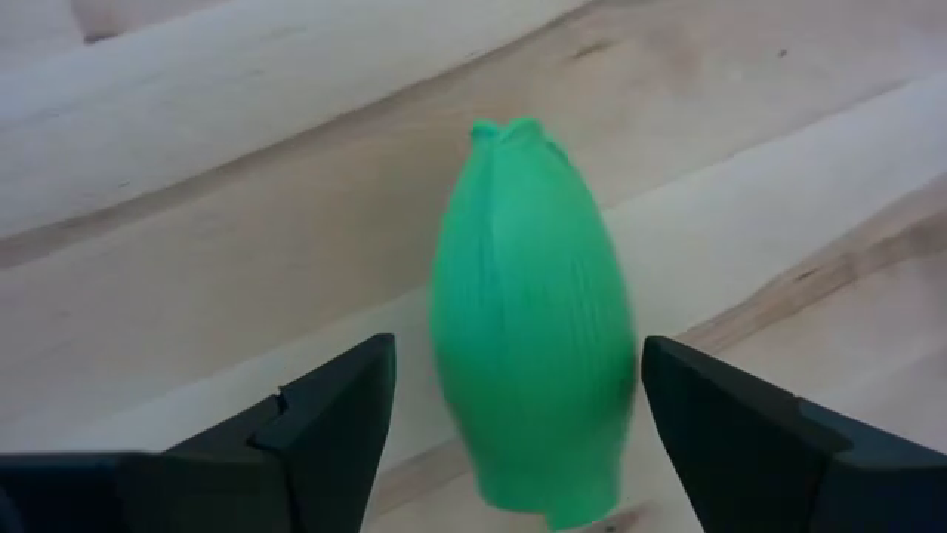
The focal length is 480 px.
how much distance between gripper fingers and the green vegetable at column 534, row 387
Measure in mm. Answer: About 8 millimetres straight-line.
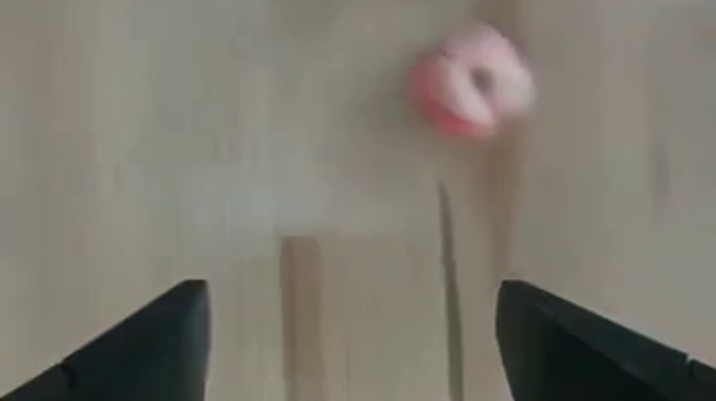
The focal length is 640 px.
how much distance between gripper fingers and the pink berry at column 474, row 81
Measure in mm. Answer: About 65 millimetres straight-line.
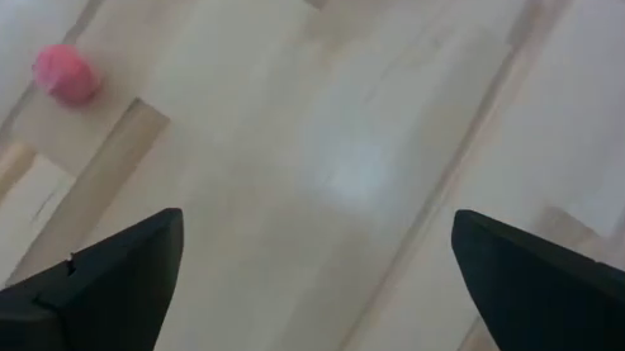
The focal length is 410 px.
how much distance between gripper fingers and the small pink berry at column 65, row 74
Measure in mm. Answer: About 167 millimetres straight-line.
